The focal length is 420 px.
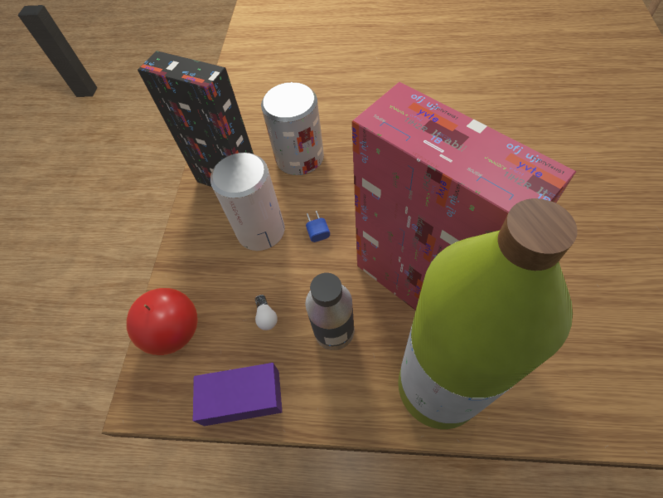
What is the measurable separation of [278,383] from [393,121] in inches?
11.81

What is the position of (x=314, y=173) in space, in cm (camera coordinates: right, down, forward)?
(-2.5, -11.3, 62.3)

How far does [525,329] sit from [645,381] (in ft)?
1.101

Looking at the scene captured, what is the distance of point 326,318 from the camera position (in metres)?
0.409

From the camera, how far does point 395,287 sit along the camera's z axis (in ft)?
1.628

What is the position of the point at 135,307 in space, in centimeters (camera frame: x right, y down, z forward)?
(-21.3, 6.4, 45.6)

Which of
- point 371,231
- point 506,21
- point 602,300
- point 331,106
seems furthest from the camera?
point 506,21

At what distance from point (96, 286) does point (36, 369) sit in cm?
26.7

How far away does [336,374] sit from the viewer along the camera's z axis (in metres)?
0.470

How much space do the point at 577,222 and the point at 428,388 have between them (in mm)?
358

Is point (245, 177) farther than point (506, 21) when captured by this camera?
No

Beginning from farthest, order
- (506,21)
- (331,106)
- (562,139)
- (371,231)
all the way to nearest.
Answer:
(506,21) > (331,106) > (562,139) > (371,231)

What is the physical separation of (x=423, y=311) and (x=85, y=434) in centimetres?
113.0

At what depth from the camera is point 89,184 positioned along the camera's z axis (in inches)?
58.88

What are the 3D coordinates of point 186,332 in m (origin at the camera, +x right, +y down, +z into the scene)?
(-0.160, 0.092, 0.464)

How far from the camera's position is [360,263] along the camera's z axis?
524 mm

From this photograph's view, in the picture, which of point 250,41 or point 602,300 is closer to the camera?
point 602,300

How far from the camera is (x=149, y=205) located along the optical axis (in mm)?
1427

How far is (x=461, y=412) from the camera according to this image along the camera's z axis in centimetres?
35.1

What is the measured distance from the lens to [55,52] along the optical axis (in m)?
1.574

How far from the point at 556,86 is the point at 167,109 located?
1.956 feet

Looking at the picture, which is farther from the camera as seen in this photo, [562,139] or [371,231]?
[562,139]

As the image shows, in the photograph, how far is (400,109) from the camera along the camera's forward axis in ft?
1.094
